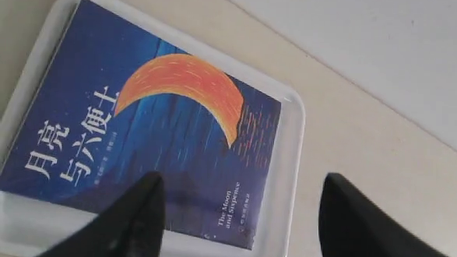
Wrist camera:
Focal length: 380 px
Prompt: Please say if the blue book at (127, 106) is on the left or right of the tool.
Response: left

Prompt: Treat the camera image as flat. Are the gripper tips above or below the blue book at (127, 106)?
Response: below

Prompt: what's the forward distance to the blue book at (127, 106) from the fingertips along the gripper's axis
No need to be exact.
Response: 0.17 meters

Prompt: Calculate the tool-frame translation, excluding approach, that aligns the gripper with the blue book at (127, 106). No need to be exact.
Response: left: 0.09 meters; down: 0.04 meters

